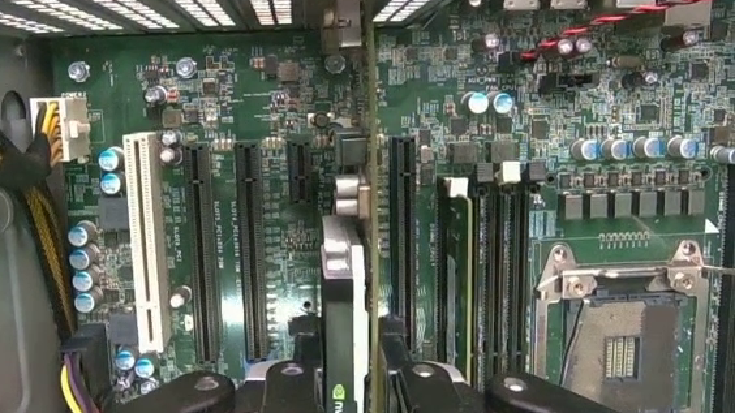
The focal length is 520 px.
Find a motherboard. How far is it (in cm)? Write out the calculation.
Location: (550, 188)
Edge pixels: (70, 220), (724, 224)
Apparent size = √((724 − 70)² + (224 − 220)²) = 654 px
Real size ≈ 27.3 cm
Depth = focal length × real size ÷ apparent size = 520 × 27.3 ÷ 654 = 21.7 cm
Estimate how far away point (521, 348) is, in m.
0.216
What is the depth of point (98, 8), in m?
0.144
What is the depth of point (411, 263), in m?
0.208
